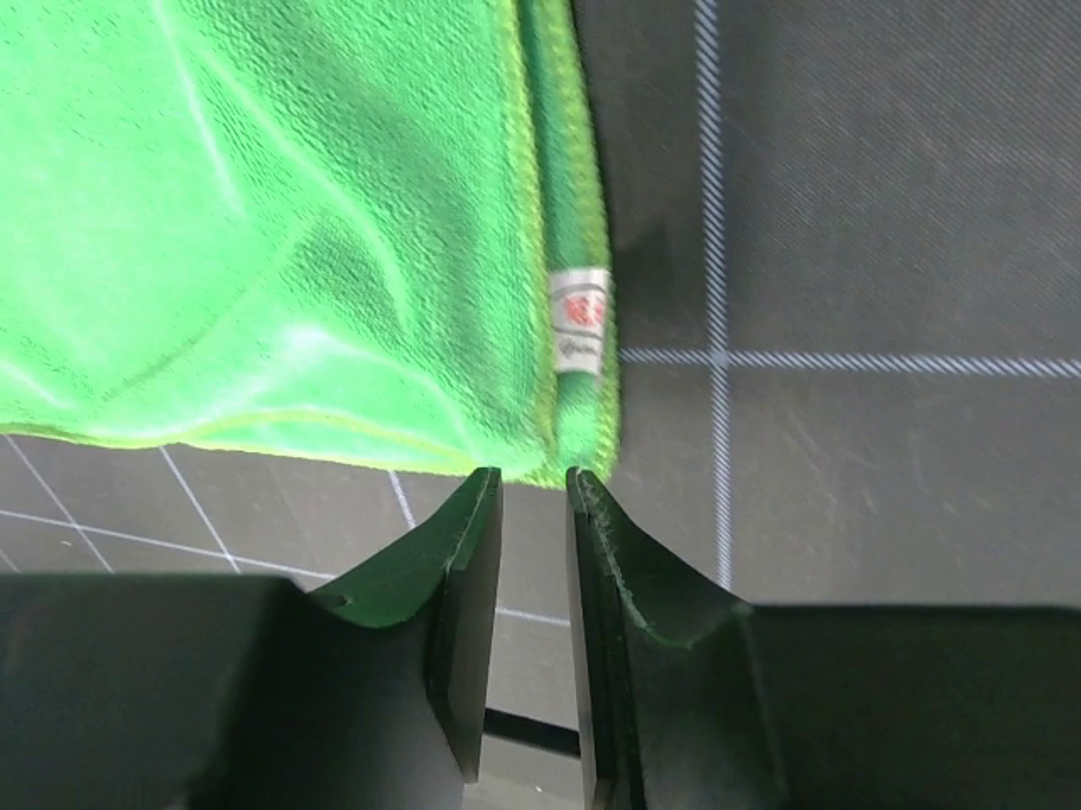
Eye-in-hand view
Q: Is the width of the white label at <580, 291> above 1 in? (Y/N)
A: N
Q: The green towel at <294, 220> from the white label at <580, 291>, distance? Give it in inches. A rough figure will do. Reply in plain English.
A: About 3 in apart.
